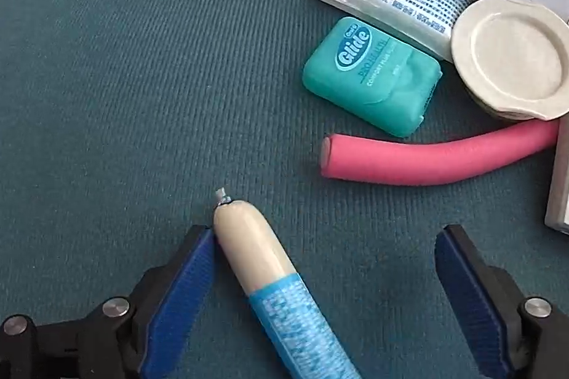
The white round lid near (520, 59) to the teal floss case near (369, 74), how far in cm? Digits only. 7.0
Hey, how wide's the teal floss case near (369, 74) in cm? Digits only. 4.8
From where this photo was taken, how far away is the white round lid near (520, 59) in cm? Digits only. 14.8
